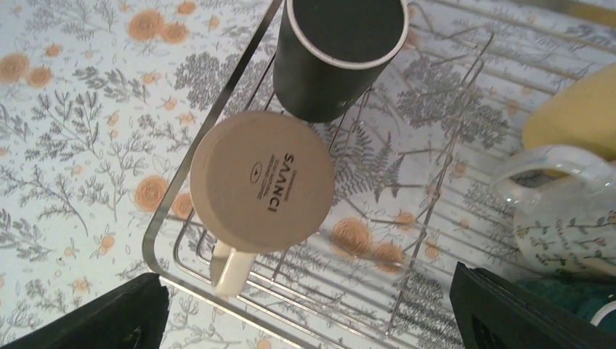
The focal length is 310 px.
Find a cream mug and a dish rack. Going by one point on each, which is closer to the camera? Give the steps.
Cream mug: at (261, 166), depth ≈ 18.8 cm
Dish rack: at (418, 142), depth ≈ 33.3 cm
Comparison: 18.8 < 33.3
Answer: cream mug
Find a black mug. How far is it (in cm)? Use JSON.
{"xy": [343, 35], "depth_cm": 19.7}
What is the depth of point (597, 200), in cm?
19.7
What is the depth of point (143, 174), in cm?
34.0
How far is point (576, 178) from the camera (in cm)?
21.3
